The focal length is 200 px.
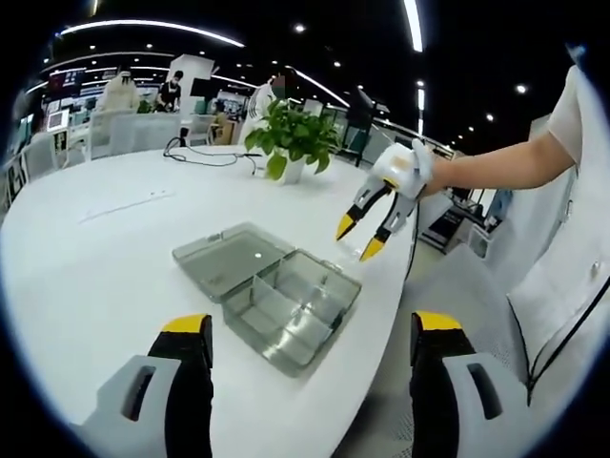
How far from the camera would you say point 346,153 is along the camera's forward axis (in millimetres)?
2041

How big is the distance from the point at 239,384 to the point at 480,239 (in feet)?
8.49

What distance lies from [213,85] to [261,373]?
4.21 m

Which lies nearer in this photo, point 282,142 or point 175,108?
point 282,142

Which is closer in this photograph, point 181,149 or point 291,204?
point 291,204

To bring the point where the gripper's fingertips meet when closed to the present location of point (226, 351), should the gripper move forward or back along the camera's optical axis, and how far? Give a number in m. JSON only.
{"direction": "forward", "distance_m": 0.060}

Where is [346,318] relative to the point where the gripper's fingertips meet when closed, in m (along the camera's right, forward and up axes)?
(0.051, 0.154, -0.074)

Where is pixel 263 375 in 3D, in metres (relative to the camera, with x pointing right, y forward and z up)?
(-0.048, 0.165, -0.155)

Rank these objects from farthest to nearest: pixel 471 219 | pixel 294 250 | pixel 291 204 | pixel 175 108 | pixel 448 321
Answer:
pixel 175 108 → pixel 471 219 → pixel 291 204 → pixel 294 250 → pixel 448 321

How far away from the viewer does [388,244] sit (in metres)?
0.52

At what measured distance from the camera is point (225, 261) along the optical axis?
0.27m

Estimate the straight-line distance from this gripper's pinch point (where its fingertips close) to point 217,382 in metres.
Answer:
0.14

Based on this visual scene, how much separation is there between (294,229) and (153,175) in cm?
50.9

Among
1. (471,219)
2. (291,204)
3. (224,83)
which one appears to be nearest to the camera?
(291,204)

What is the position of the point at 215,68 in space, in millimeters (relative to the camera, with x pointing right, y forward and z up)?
(-2445, 3573, 4168)

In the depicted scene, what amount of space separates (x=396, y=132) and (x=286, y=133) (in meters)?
5.12

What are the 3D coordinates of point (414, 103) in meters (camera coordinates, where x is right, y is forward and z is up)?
(2.533, 3.682, 2.998)

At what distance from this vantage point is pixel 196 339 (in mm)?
72

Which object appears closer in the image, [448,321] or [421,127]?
[448,321]

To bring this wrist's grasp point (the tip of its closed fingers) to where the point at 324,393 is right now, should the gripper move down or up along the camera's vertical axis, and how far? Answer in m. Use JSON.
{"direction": "down", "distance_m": 0.120}

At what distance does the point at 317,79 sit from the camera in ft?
13.78

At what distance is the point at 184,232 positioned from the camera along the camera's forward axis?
0.33 m

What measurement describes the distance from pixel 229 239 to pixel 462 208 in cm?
310.5

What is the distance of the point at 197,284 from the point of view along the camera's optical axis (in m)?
0.21

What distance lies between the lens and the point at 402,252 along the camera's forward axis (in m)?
0.51

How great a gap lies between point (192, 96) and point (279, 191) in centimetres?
359.1

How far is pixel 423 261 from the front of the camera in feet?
6.93
